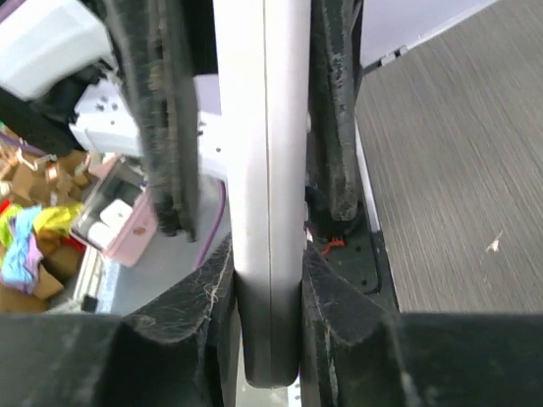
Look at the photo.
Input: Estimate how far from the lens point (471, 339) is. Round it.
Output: About 3 centimetres from the camera.
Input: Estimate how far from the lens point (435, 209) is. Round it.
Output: About 43 centimetres from the camera.
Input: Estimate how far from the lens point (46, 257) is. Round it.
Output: About 243 centimetres from the camera.
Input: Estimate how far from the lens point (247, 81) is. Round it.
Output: About 8 centimetres from the camera.
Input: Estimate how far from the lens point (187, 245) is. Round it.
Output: About 66 centimetres from the camera.
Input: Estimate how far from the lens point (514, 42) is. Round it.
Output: About 48 centimetres from the camera.
